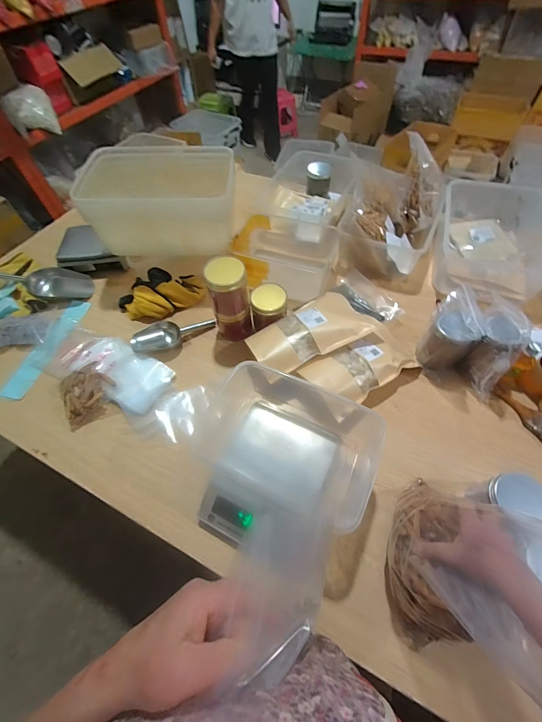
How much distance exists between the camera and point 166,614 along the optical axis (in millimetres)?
223

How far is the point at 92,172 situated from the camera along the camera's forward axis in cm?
73.3

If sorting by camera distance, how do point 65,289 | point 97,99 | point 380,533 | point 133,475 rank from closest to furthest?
point 380,533, point 133,475, point 65,289, point 97,99

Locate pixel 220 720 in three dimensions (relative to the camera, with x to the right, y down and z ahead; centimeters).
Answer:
(-3.3, 23.8, 19.9)

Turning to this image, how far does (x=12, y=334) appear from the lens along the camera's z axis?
0.79 meters

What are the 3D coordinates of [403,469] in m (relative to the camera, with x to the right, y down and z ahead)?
(0.262, 0.215, 0.596)

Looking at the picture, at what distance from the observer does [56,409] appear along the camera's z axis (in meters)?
0.69

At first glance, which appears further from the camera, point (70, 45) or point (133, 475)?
point (70, 45)

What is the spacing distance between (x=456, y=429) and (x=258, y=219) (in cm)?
72.8

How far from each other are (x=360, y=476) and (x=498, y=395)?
0.38 meters

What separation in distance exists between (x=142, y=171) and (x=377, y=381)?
0.79 meters

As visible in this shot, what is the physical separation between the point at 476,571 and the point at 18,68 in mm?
2506

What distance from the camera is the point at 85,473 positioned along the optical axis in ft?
2.06

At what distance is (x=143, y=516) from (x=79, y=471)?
18.0cm

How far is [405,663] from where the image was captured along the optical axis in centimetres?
45.4

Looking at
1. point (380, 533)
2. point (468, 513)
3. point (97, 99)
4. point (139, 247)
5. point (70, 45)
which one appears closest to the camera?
point (468, 513)

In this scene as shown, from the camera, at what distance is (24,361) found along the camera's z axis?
30.13 inches

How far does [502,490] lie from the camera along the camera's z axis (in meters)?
0.48

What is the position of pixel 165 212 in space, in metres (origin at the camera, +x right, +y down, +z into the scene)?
(-0.264, -0.373, 0.757)

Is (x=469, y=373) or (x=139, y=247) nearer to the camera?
(x=469, y=373)

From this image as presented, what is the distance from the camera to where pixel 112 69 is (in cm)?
195.1

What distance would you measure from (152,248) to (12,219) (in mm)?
1051

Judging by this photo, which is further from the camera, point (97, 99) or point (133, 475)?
point (97, 99)
